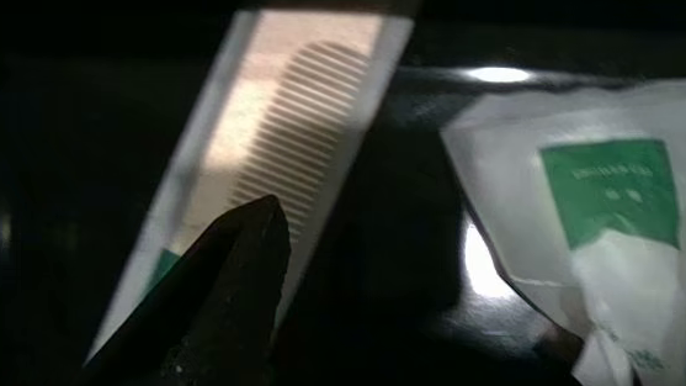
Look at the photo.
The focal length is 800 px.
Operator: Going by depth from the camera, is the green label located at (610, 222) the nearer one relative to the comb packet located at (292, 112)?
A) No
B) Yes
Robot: B
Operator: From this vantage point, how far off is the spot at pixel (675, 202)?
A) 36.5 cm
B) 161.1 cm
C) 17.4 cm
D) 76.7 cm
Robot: C
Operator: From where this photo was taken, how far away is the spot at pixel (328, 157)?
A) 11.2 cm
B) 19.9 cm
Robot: B
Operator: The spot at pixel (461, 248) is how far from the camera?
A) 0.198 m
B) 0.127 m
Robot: A
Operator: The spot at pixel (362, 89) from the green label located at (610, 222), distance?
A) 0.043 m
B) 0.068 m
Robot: B
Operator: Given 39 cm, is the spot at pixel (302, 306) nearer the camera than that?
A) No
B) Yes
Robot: B
